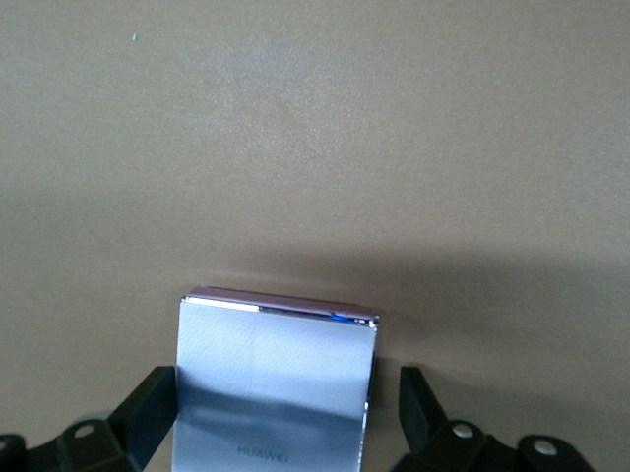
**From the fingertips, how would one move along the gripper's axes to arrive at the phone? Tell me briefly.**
Estimate: 5 millimeters left, 14 millimeters up and 22 millimeters back.

